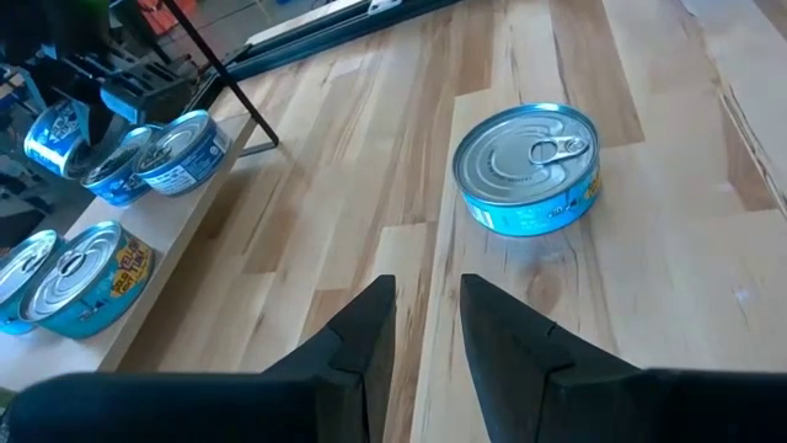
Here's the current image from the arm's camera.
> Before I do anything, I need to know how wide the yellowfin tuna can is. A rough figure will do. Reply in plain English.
From the image, the width of the yellowfin tuna can is estimated at 8 cm.
